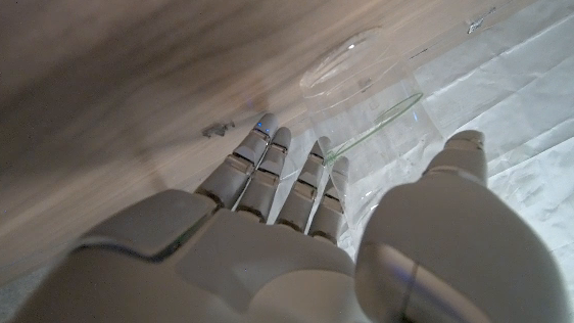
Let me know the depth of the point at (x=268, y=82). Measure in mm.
121 millimetres
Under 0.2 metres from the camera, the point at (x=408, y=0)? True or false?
True
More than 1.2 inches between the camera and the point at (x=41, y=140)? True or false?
True
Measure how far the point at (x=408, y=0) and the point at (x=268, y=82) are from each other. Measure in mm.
80 millimetres
